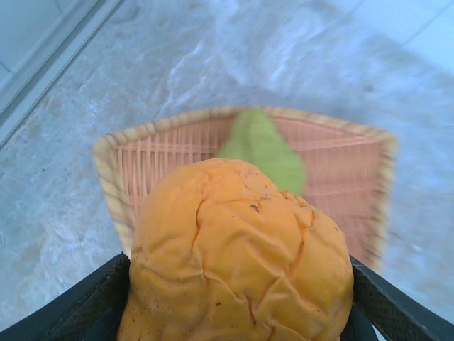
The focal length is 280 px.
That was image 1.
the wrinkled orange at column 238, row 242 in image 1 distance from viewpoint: 7 centimeters
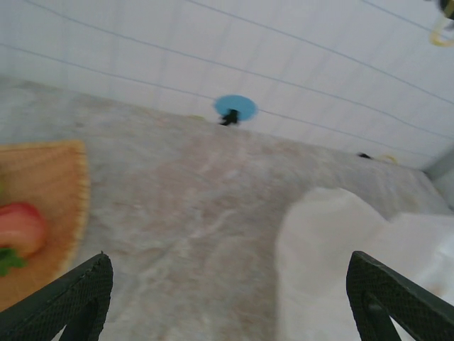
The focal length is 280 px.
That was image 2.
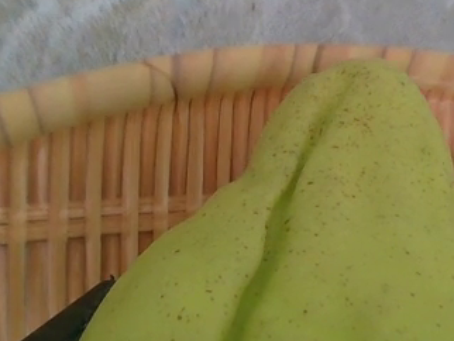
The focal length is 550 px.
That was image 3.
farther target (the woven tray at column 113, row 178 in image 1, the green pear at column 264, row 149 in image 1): the green pear
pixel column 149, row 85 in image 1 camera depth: 25 centimeters
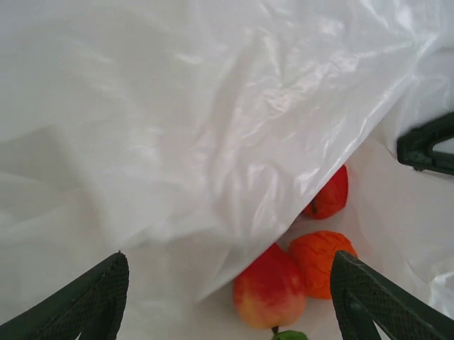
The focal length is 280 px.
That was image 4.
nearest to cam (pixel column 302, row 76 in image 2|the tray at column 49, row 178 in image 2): the tray at column 49, row 178 in image 2
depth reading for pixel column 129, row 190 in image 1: 19 centimeters
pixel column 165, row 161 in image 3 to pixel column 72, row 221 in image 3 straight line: 2 centimeters
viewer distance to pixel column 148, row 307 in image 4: 21 centimeters
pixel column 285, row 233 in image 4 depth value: 28 centimeters
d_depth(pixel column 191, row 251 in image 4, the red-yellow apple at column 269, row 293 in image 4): 3 centimeters
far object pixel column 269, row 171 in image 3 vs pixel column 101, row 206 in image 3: pixel column 101, row 206 in image 3
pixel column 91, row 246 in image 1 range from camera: 21 centimeters
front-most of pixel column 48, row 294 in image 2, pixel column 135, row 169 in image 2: pixel column 48, row 294 in image 2
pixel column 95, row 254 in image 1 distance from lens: 21 centimeters
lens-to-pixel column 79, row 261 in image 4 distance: 21 centimeters
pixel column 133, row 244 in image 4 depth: 22 centimeters
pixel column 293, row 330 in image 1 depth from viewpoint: 7 centimeters
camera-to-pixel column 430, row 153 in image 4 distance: 14 centimeters
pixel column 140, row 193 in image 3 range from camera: 12 centimeters
